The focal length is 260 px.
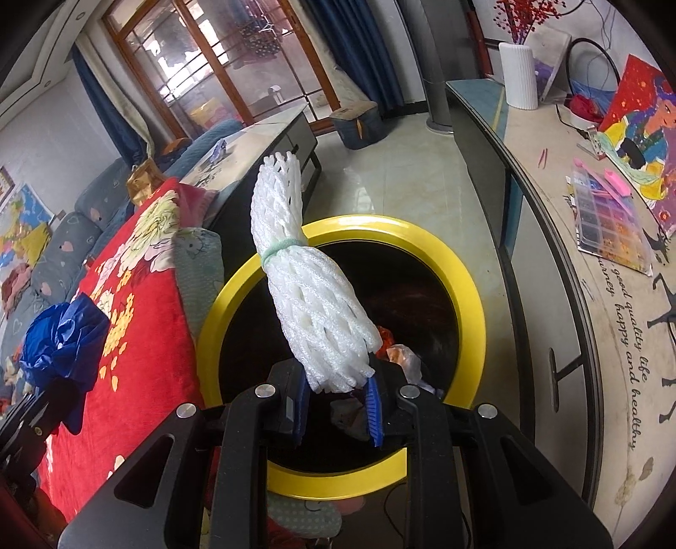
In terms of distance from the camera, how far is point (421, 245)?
224 millimetres

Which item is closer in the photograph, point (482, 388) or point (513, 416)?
point (513, 416)

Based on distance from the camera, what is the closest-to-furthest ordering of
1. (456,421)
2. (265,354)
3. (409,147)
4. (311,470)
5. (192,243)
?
(456,421)
(311,470)
(265,354)
(192,243)
(409,147)

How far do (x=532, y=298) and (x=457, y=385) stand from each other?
15.41 inches

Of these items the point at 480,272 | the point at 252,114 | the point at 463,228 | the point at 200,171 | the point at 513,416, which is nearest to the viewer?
the point at 513,416

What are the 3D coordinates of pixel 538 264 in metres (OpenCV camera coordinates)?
(0.352, -0.022, 0.350)

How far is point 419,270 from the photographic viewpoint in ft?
0.796

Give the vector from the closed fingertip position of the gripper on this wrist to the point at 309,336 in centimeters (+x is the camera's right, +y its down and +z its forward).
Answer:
(-1.0, -1.5, -3.7)

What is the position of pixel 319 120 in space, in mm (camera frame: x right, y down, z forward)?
(-137, -1294, 1855)

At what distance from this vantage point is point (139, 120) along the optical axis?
5.243 feet

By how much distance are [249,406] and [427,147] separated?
4.954ft

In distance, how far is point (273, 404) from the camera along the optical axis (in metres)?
0.073

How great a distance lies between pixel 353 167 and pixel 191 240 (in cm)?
119.6

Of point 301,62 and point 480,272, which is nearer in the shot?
point 480,272

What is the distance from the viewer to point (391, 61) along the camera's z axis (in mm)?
1225

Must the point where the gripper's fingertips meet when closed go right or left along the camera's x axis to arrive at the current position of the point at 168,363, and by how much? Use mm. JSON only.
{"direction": "left", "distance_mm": 135}

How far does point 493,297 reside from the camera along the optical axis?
2.140 feet

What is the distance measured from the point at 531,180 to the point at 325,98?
201.0 cm

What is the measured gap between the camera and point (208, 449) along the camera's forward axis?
0.061 meters

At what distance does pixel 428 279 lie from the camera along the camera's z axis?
0.776 feet

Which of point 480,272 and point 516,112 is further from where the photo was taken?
point 480,272

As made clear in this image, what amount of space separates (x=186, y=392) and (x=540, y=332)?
51.4 cm

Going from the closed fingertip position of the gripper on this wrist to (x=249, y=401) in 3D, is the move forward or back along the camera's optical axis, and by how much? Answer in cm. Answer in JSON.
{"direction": "back", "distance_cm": 5.8}

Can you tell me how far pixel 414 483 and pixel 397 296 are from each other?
0.273 m

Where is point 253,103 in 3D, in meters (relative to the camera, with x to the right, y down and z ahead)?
(-0.745, -1.575, 1.870)

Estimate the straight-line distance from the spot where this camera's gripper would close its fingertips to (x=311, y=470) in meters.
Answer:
0.114

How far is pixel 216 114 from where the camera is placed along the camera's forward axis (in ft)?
6.377
